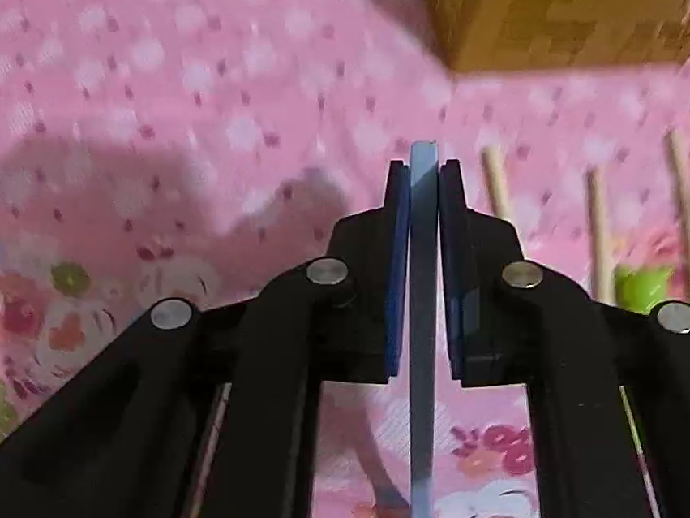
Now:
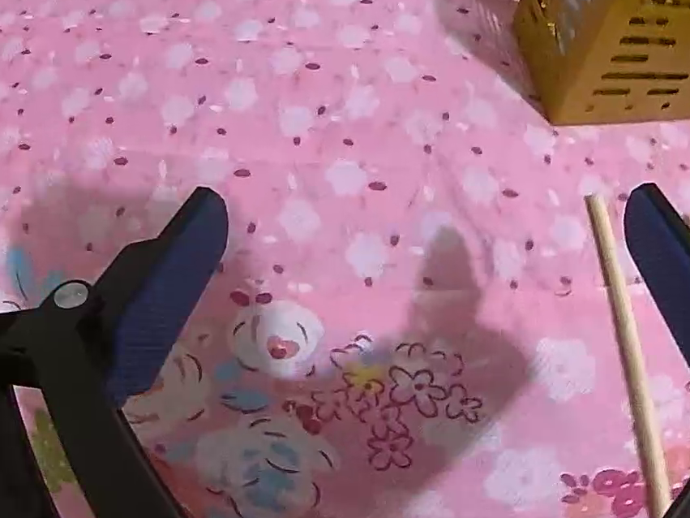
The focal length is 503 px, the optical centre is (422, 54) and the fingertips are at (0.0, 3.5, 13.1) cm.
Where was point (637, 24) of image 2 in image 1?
out of view
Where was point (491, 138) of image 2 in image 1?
[387, 90]
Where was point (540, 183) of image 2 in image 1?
[434, 136]
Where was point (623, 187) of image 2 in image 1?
[522, 141]
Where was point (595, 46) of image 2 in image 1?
out of view
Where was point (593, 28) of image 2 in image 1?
out of view
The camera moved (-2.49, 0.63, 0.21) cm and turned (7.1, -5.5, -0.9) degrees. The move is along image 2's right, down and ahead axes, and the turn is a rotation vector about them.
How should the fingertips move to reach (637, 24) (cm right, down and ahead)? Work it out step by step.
In image 1: out of view, so can't triangulate
Depth by eye: about 18.9 cm
Right of the camera: about 8.6 cm
Down from the camera: about -1.2 cm
From the fingertips = (right, down, depth) - fingertips = (8.6, -1.2, 18.9) - (0.0, 3.5, 13.1) = (8.6, -4.7, 5.8) cm
Between the fingers? no
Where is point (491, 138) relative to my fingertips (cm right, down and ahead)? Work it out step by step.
In image 1: (387, 90)
Lens distortion: small
Without the rotation = (387, 90) rotated by (-7.1, 5.5, 0.9) degrees = (434, 153)
Disparity in x = 434 - 491 = -57 px
Pixels from centre = 434 - 422 = 12 px
Depth = (focal length * move right - pixels from centre * move ahead) / disparity = (503 * (-2.49) - 12 * 0.21) / (-57) = (-1252.47 - 2.52) / (-57) = -1254.99 / (-57) = 22.0 cm
Right of the camera = (x - centre x) * depth / focal length = (491 - 422) * 22.0 / 503 = 3.0 cm
Down from the camera = (y - centre y) * depth / focal length = (138 - 54) * 22.0 / 503 = 3.7 cm
From the fingertips = (right, down, depth) - fingertips = (3.0, 3.7, 22.0) - (0.0, 3.5, 13.1) = (3.0, 0.2, 8.9) cm
Between the fingers? no
